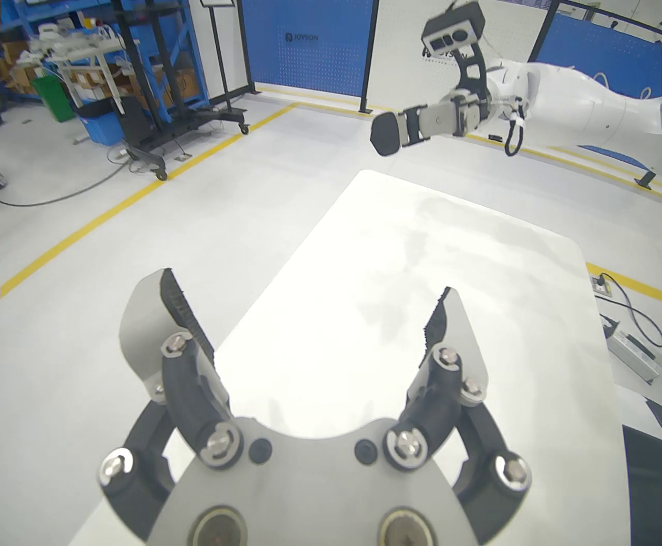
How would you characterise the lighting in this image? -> The scene is brightly lit, and the white tabletop appears very bright.
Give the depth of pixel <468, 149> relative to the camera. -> Close to 2.339 meters.
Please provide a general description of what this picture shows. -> The picture shows a robotic gripper with two open fingers over an empty white table in an industrial workspace, with another robotic arm at the upper right and shelving and carts at the upper left.
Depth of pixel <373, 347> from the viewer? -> The camera is 0.378 meters from pixel <373, 347>.
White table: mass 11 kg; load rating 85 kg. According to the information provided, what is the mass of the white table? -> The mass of the white table is given as 11 kg.
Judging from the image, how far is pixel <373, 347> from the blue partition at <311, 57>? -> Estimated: 3.467 meters.
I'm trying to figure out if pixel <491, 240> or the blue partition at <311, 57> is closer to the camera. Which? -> The closer one is pixel <491, 240>.
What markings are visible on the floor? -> Yellow lines are marked on the floor.
